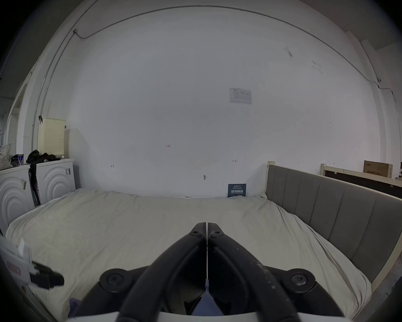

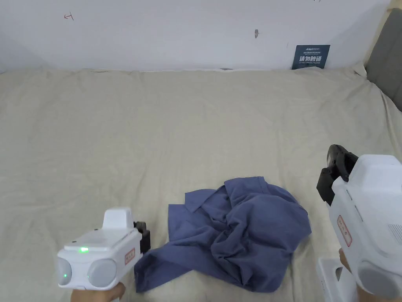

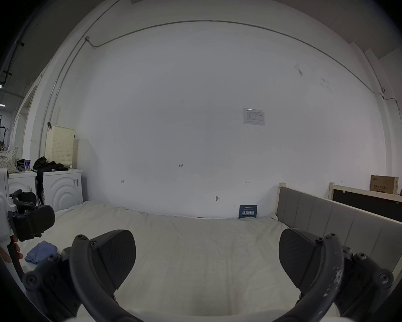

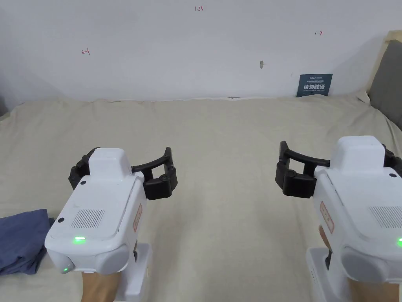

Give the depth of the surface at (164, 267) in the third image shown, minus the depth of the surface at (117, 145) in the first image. -748 millimeters
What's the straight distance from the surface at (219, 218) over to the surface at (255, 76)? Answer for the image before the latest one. Around 1521 millimeters
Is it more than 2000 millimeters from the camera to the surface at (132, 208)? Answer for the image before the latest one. No
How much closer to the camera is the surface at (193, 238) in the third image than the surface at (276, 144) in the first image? 427 millimeters
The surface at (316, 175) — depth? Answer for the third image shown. Around 1100 millimeters
